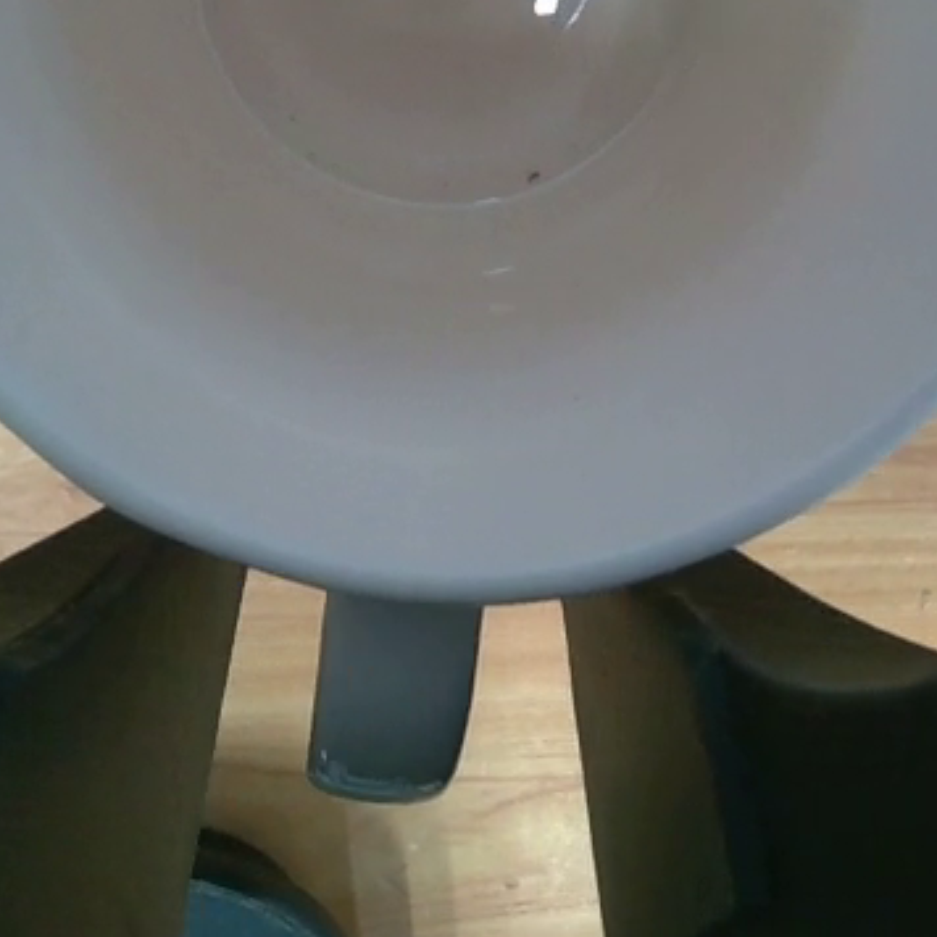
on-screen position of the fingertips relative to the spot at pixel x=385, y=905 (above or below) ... above
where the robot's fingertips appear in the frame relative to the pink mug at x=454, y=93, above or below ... below
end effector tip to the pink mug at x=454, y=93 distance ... 5 cm
